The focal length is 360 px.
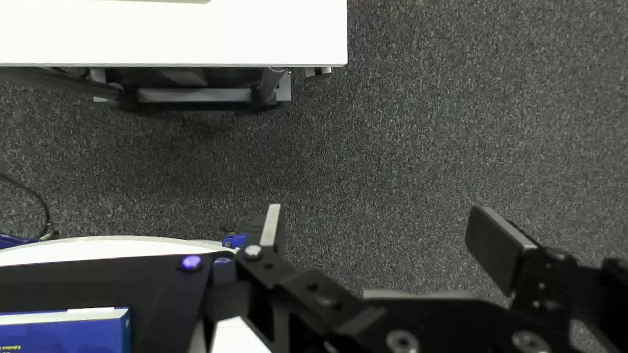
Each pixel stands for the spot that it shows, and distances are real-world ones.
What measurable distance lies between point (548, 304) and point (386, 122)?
4.208ft

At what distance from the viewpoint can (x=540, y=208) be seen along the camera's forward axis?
4.813 ft

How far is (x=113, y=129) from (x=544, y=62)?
5.306 ft

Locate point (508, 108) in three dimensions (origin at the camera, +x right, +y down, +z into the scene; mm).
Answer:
(757, -272, 1393)

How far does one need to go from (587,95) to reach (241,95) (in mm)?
1367

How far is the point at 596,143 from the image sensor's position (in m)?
1.47

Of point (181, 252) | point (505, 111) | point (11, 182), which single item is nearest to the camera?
point (181, 252)

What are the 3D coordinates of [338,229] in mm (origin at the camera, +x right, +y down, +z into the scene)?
(92, 195, 1349)

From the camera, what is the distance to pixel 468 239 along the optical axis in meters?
0.16

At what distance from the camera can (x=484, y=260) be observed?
0.493 ft

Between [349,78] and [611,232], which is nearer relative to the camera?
[349,78]

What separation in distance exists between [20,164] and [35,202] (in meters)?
0.13

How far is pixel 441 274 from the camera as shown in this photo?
4.692ft

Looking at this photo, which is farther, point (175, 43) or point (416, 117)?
point (416, 117)

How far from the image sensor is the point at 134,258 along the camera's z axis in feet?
1.57

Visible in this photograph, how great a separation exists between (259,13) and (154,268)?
0.39 metres

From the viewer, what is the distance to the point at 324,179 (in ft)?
4.33

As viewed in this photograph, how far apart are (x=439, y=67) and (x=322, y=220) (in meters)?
0.72

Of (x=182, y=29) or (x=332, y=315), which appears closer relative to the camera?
(x=332, y=315)

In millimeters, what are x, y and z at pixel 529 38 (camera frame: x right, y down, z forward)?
(830, -537, 1376)

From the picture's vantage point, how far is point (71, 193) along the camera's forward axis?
1.21 metres

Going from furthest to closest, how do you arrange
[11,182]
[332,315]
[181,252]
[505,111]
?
[505,111]
[11,182]
[181,252]
[332,315]

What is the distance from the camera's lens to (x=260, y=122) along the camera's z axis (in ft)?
4.17
